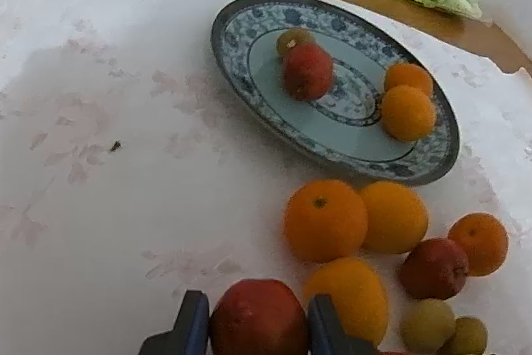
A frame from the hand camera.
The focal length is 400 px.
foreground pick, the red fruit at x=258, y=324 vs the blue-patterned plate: red fruit
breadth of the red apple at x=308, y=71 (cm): 2.8
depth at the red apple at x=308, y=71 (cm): 20.5
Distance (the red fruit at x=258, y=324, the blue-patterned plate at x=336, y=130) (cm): 14.3
